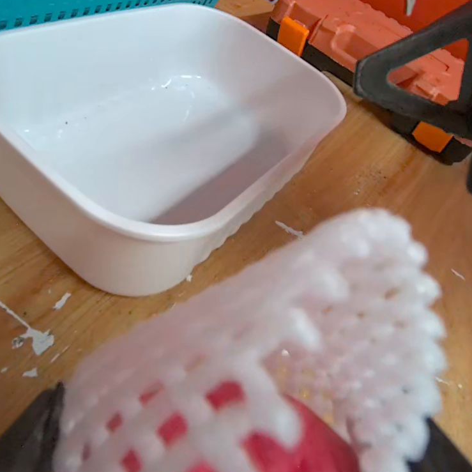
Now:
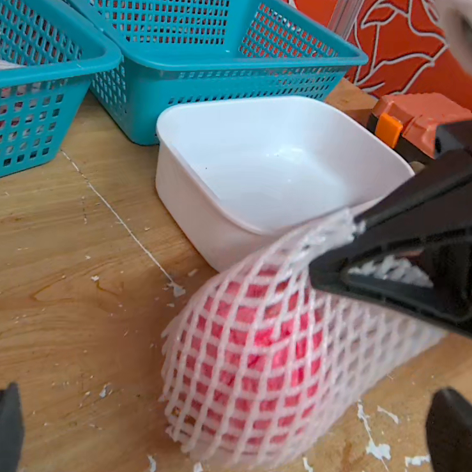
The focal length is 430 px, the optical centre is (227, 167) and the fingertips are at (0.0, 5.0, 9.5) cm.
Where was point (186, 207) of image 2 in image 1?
[31, 202]
